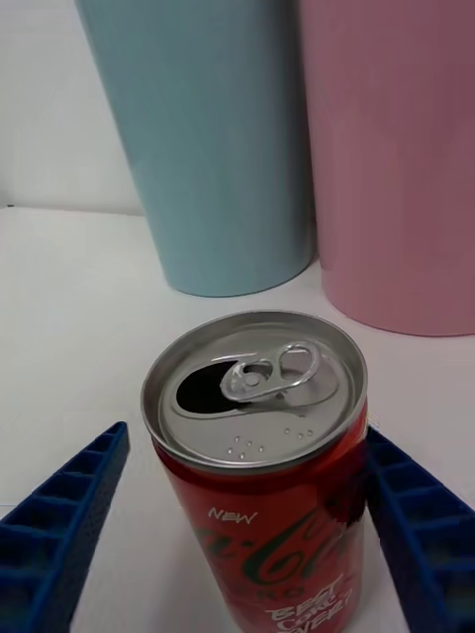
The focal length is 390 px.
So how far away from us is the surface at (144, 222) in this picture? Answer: about 541 mm
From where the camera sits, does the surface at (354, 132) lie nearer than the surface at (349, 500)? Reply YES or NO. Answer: NO
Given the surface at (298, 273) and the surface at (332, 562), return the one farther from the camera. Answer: the surface at (298, 273)
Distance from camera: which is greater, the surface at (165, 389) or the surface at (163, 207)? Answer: the surface at (163, 207)
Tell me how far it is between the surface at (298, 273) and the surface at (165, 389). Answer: about 264 mm
